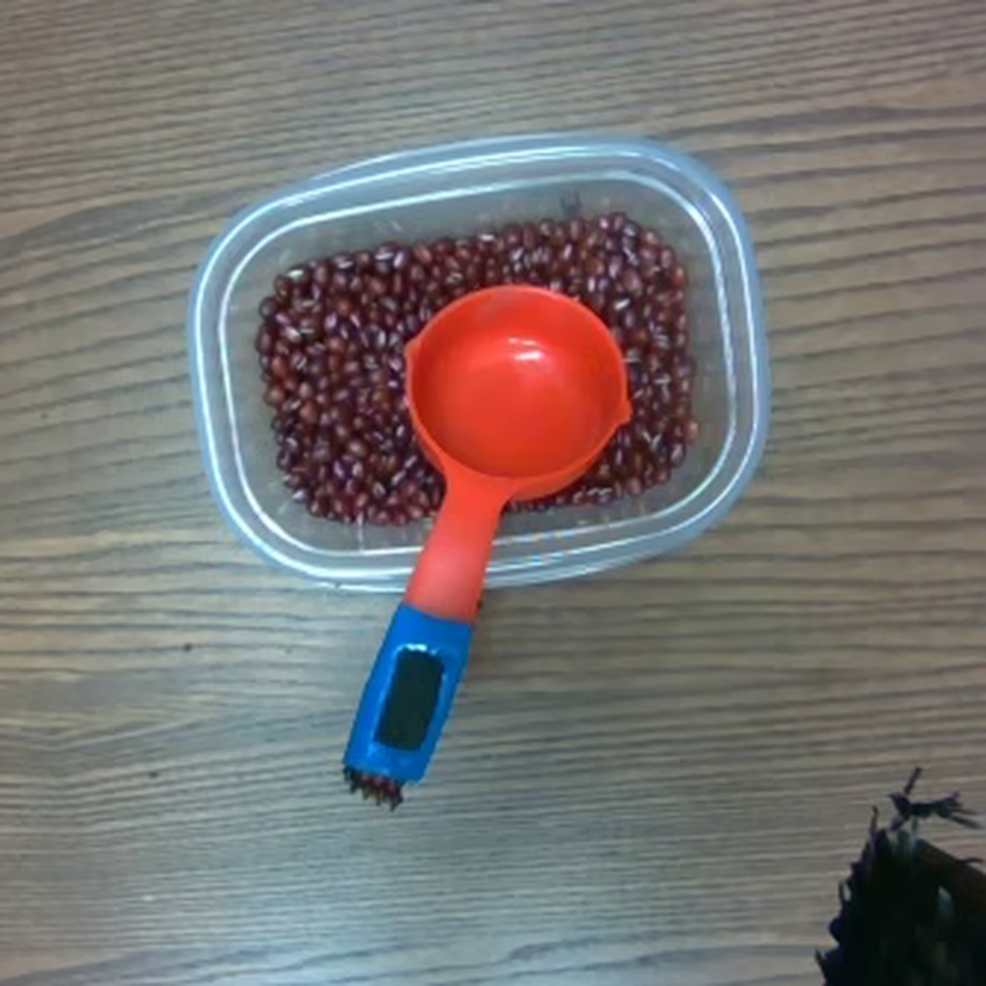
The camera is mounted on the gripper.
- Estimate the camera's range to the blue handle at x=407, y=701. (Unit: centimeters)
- 25.6 centimeters
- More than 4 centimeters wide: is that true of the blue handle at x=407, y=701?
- no
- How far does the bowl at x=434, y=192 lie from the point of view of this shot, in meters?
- 0.271 meters
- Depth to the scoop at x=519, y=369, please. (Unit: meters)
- 0.286 meters
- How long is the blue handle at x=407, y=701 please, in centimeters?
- 4.4 centimeters
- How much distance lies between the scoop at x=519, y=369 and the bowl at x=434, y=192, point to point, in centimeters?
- 5.6 centimeters
